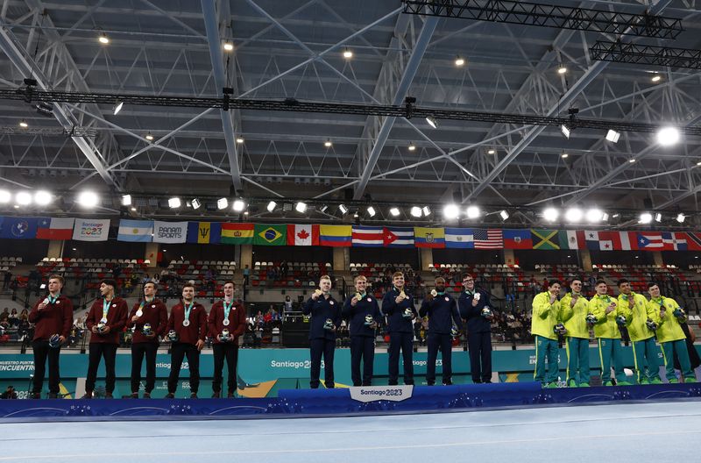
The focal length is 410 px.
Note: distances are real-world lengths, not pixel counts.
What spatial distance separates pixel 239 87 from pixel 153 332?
945 centimetres

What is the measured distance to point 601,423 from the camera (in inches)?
154

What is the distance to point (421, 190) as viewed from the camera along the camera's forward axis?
23.2 metres

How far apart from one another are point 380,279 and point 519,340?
8.42m

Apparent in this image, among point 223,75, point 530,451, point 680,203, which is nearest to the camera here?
point 530,451

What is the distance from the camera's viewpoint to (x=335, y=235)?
19344 mm

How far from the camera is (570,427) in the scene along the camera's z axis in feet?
12.3

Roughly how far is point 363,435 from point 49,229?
64.7 ft

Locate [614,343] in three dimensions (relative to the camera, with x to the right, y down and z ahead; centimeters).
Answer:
(439, 186, 686)

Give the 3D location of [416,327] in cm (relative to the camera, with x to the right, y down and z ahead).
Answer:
(203, 294, 1266)

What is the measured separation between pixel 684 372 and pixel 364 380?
552 centimetres

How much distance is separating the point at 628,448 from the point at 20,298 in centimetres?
2235

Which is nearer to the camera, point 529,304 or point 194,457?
point 194,457

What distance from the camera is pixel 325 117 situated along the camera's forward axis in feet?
50.1

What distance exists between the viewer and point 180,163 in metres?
18.1

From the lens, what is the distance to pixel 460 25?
10.9 m

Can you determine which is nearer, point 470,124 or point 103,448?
point 103,448

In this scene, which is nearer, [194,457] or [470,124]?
[194,457]

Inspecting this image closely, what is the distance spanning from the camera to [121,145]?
1748 centimetres

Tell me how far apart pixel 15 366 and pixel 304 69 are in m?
10.8

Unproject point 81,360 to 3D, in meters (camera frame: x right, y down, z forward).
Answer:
(-6.39, 3.06, 9.78)

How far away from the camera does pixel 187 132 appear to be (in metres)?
15.4

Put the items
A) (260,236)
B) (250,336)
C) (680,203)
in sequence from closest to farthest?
(250,336) < (260,236) < (680,203)
